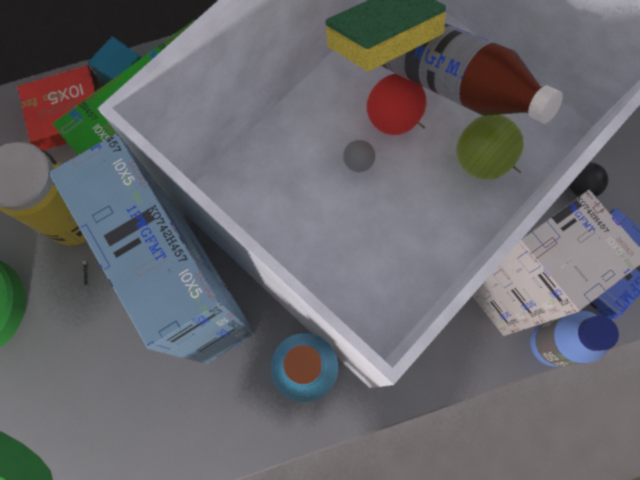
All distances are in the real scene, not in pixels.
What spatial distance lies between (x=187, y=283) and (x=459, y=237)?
1.109 feet

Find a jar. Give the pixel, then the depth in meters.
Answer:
(35, 193), 0.524 meters

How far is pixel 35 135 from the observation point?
0.659 metres

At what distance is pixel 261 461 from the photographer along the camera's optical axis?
597 mm

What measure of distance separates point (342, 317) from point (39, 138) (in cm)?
38.7

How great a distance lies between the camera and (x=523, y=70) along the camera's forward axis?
530 millimetres

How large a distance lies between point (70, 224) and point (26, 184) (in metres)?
0.079

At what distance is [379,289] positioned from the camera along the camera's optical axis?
0.637 metres

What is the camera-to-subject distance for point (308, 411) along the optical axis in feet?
1.997

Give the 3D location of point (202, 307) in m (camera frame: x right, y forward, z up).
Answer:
(-0.082, 0.417, -0.047)

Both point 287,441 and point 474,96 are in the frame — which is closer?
point 474,96

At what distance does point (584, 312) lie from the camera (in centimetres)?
54.9

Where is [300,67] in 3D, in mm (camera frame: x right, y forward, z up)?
(-22, 671, 194)

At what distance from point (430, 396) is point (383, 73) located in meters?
0.370

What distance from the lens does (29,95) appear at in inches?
26.43

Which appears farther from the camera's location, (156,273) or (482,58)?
(482,58)

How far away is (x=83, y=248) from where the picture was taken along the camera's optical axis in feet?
2.144

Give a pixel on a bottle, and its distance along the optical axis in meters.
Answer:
(574, 339), 0.533 meters

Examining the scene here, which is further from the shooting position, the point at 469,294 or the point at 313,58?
the point at 313,58
